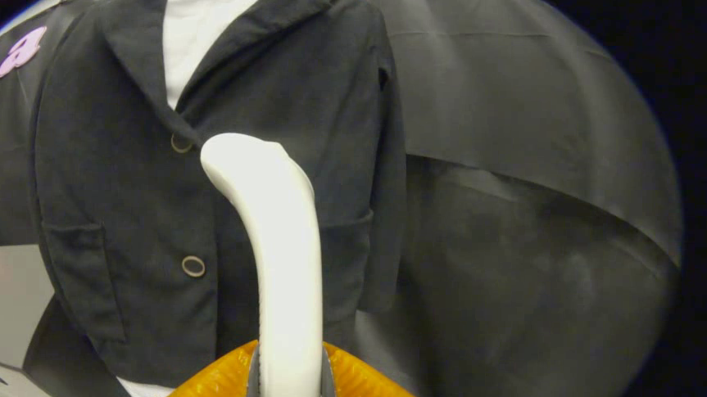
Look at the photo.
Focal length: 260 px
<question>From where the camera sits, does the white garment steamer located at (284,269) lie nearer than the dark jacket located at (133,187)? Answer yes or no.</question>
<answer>Yes</answer>
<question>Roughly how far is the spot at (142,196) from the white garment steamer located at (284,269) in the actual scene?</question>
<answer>Roughly 6.8 inches</answer>
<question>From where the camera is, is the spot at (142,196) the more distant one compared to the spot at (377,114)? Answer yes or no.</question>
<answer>No</answer>
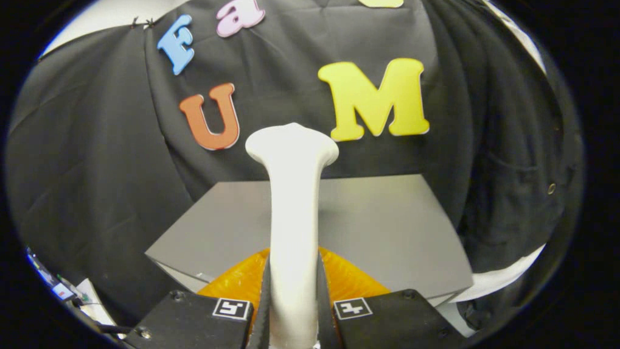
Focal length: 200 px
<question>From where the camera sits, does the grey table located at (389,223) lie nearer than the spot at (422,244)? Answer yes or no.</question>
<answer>No</answer>
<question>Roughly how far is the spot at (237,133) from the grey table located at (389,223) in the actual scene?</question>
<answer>Roughly 27.1 inches</answer>
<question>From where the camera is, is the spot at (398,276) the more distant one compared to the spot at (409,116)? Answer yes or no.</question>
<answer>No</answer>
